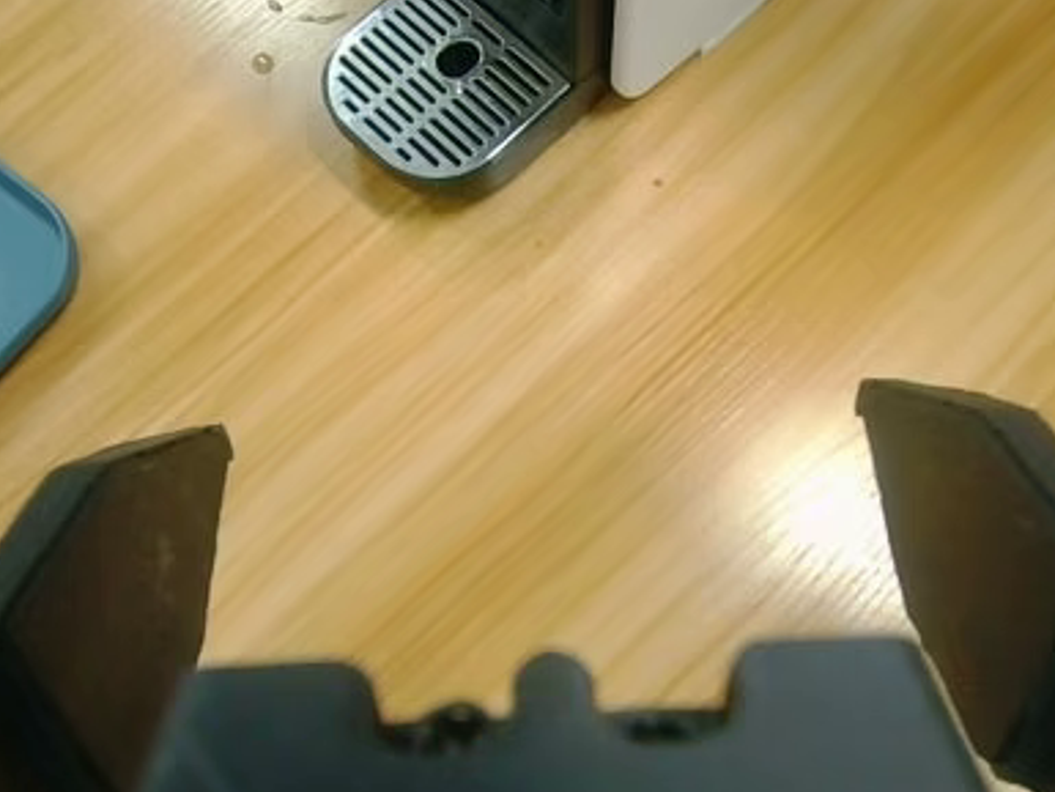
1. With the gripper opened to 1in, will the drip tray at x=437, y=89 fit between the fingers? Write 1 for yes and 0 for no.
0
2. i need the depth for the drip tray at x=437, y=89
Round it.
0.32m
